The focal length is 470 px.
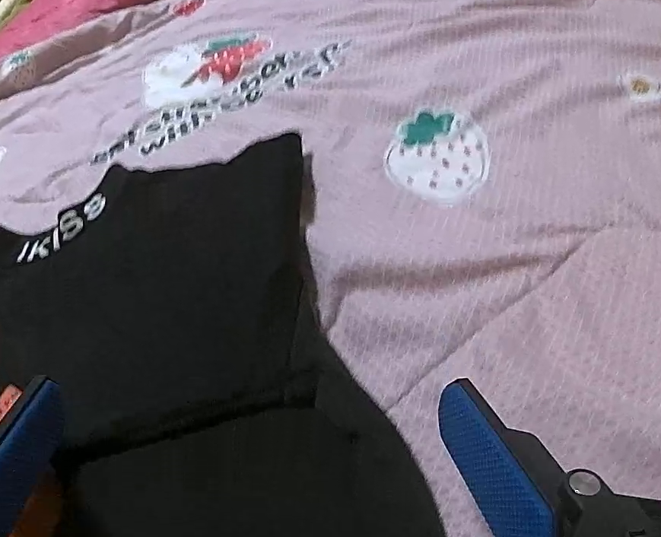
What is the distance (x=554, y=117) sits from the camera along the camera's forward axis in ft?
0.786

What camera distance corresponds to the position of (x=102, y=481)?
0.175m

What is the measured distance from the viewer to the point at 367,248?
0.223 metres

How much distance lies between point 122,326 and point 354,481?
150 mm

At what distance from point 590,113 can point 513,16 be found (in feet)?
0.405

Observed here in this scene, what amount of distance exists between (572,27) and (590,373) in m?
0.261

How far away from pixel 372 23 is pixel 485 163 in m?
0.212

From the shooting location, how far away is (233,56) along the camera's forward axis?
16.54 inches

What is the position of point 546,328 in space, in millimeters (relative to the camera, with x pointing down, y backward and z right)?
(24, -170, 87)

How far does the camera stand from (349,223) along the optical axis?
0.240 m

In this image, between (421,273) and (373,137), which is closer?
(421,273)

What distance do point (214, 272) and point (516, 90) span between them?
0.697 ft

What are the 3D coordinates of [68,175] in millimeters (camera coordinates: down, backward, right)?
(-89, -385, -245)

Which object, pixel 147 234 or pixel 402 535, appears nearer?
pixel 402 535

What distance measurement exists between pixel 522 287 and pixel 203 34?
475 mm

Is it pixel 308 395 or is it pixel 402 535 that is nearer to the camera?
pixel 402 535

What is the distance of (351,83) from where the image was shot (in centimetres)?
31.8

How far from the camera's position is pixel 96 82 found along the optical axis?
507 mm

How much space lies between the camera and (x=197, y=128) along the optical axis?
0.354 meters

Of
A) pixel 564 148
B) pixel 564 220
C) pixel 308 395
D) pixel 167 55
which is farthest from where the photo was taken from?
pixel 167 55

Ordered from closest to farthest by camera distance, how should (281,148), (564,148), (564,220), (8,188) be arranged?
1. (564,220)
2. (564,148)
3. (281,148)
4. (8,188)

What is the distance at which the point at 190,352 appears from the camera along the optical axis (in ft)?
0.672

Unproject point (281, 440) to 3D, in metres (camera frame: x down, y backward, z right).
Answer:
(0.066, -0.169, -0.017)
